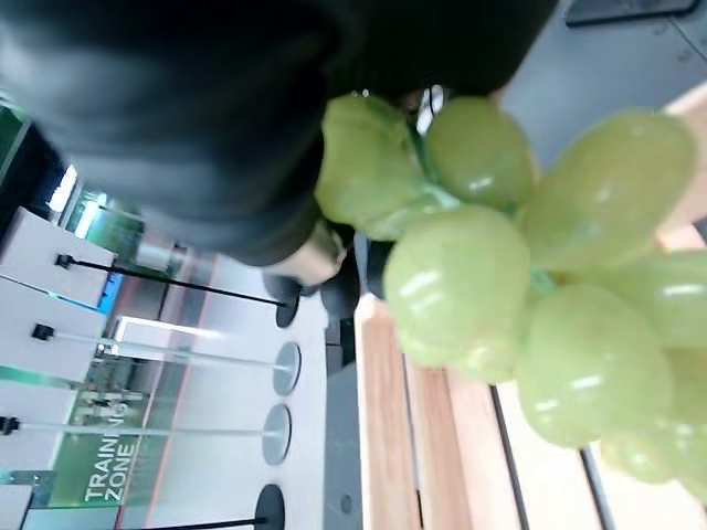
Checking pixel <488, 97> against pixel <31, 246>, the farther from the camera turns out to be pixel <31, 246>.
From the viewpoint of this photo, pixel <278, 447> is 150 cm away.
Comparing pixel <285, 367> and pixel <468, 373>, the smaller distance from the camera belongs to pixel <468, 373>.
